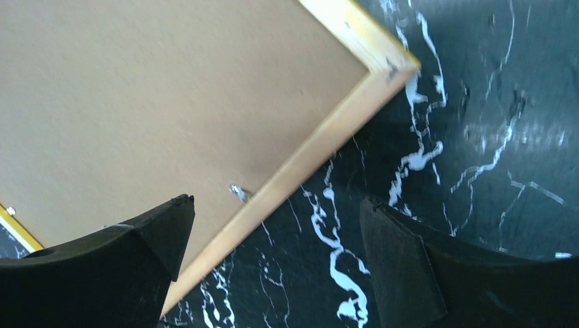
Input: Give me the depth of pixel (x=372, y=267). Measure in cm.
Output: Approximately 12.7 centimeters.
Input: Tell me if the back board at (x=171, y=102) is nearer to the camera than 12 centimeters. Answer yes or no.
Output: no
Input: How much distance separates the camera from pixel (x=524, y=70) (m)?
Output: Maybe 0.128 meters.
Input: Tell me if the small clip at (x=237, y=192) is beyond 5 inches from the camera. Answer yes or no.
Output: yes
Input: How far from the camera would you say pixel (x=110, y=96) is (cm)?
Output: 23.1 centimeters.
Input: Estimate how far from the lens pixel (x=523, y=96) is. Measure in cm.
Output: 13.2 centimeters or so.
